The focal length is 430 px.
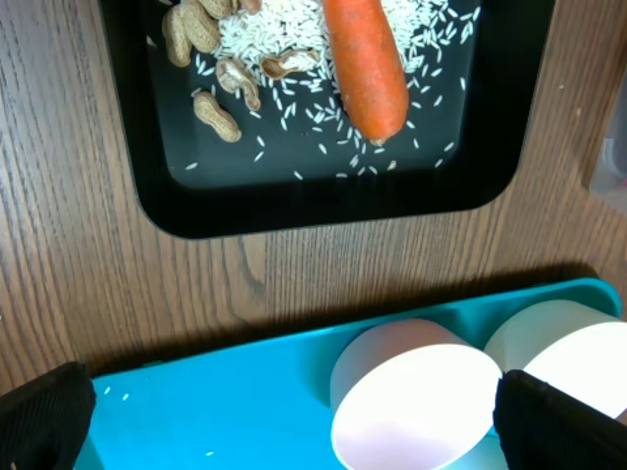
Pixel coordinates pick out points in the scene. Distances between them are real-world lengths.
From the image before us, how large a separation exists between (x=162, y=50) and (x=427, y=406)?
0.847ft

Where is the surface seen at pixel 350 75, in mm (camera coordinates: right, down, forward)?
(17, -73, 194)

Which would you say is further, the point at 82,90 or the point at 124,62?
the point at 82,90

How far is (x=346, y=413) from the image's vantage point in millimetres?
264

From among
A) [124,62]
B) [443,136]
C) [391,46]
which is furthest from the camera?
[443,136]

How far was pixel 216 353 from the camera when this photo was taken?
0.267 meters

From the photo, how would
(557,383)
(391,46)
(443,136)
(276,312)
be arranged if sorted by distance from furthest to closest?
(557,383) → (276,312) → (443,136) → (391,46)

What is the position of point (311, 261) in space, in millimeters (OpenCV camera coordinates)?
(-2, 17, 265)

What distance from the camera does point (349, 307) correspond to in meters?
0.288

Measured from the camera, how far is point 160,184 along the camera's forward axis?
0.677 feet

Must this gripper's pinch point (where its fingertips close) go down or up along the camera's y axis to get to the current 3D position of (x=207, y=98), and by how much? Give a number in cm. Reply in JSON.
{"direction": "up", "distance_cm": 9.9}

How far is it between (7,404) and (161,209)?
0.138 metres

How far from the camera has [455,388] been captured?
27.4 cm

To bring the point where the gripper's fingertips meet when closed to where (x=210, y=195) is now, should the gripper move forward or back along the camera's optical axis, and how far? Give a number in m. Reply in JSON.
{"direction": "forward", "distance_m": 0.130}

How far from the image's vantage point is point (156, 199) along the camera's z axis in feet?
0.647

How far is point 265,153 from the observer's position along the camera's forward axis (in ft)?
0.735

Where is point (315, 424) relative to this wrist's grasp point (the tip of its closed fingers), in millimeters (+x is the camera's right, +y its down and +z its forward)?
(6, 113, 232)

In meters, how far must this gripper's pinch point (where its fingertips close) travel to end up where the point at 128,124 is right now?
0.130

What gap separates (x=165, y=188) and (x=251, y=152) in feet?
0.157

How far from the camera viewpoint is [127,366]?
26.7 cm

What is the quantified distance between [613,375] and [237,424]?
27.1 cm

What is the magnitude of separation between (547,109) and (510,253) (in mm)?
98

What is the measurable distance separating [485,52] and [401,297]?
15.7 cm

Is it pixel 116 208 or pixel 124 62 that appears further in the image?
pixel 116 208

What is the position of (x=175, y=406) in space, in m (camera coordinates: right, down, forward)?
(-0.095, 0.118, 0.286)

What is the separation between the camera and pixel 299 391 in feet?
1.008
